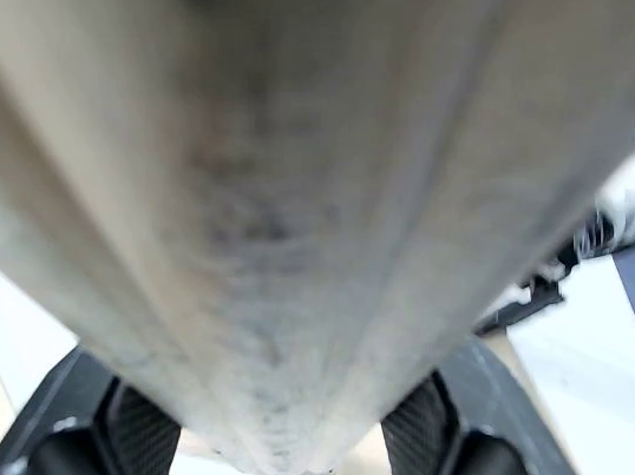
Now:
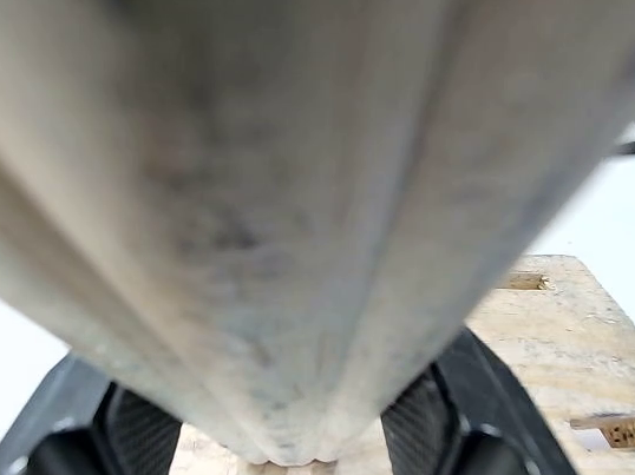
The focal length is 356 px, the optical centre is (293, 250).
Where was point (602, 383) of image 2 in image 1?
hidden
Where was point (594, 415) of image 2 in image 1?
hidden
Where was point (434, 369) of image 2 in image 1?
on the gripper
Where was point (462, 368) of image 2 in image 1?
on the gripper
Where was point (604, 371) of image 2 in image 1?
hidden
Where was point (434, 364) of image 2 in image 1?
on the gripper
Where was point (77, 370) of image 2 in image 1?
on the gripper
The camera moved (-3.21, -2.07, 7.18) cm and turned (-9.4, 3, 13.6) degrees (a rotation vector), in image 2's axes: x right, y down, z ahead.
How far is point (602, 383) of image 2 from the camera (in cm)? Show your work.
Match in image 1: hidden, so can't triangulate
Depth by eye ≈ 11.1 cm
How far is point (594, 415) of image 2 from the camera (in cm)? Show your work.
Match in image 1: hidden, so can't triangulate
Depth by eye ≈ 10.5 cm
